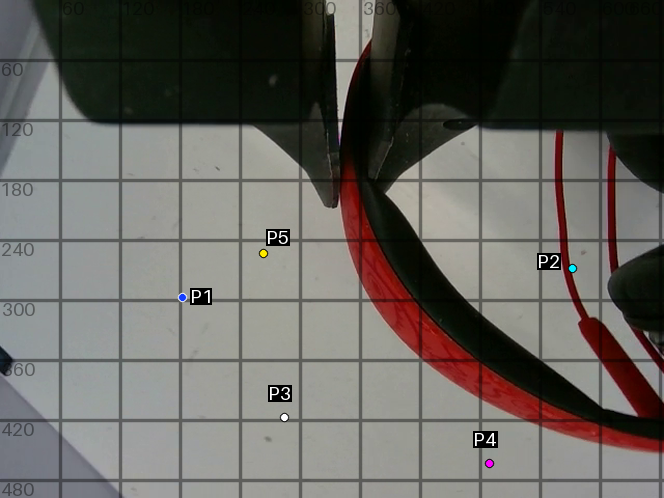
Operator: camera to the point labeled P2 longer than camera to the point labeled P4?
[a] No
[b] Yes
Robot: [a]
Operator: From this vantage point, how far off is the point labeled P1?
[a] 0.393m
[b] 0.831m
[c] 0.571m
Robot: [a]
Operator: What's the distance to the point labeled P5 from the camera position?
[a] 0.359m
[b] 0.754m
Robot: [a]
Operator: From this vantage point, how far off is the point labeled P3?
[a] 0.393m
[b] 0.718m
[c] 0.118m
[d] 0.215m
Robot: [a]
